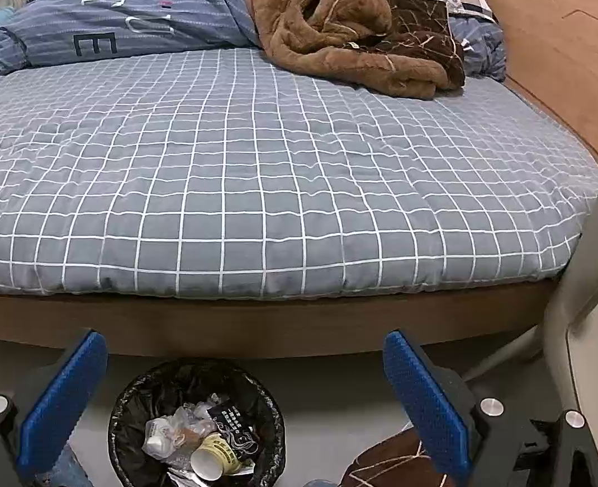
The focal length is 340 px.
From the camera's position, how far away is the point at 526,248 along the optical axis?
452mm

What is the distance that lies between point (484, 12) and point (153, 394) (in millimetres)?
1610

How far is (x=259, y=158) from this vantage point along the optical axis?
514 millimetres

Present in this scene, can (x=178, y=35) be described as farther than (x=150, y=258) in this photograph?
Yes

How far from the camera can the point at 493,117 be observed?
0.801m

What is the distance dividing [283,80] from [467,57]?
2.413 feet

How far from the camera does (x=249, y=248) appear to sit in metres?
0.398

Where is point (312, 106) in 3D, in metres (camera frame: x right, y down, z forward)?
(0.034, -0.282, 0.677)

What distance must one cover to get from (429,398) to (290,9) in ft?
3.439

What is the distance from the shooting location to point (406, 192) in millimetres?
496

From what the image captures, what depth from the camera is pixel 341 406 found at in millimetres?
761

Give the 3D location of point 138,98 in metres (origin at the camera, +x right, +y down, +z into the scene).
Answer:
(-0.345, -0.322, 0.651)

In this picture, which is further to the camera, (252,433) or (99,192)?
(252,433)

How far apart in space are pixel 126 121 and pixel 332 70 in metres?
0.515

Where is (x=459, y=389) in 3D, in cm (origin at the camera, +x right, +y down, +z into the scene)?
(4.5, 3.9, 8.1)

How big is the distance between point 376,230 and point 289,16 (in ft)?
2.510

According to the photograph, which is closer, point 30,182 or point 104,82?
point 30,182

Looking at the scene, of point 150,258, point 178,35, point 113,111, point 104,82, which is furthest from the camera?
point 178,35

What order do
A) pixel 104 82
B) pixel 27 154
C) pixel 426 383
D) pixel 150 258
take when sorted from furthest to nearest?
1. pixel 104 82
2. pixel 27 154
3. pixel 150 258
4. pixel 426 383

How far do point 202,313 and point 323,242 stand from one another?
0.623ft

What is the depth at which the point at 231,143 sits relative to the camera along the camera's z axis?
0.536 meters

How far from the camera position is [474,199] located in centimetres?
49.8

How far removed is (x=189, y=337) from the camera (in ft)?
1.620
